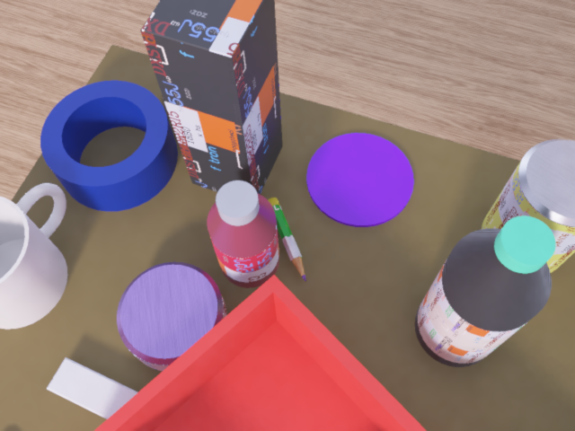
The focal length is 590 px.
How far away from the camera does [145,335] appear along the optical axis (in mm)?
459

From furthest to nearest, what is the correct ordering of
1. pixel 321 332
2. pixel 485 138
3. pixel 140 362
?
pixel 485 138, pixel 140 362, pixel 321 332

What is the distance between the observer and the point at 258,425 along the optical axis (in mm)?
458

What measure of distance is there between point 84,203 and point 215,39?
0.242m

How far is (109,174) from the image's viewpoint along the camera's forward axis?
0.509 m

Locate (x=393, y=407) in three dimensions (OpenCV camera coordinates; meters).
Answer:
(0.070, 0.128, 0.393)

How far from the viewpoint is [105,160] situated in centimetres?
57.2

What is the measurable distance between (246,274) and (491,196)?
24.1 centimetres

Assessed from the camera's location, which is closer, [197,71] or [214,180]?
[197,71]

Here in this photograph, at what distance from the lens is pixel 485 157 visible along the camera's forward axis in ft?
1.850

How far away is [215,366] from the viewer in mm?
457

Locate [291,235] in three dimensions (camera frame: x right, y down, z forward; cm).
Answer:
(0.4, 1.8, 52.4)

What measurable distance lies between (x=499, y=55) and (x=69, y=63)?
132.3cm

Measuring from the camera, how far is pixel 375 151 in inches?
22.25

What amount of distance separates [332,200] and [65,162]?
0.240 meters

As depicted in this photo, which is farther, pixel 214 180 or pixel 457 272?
pixel 214 180

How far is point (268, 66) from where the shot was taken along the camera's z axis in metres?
0.445
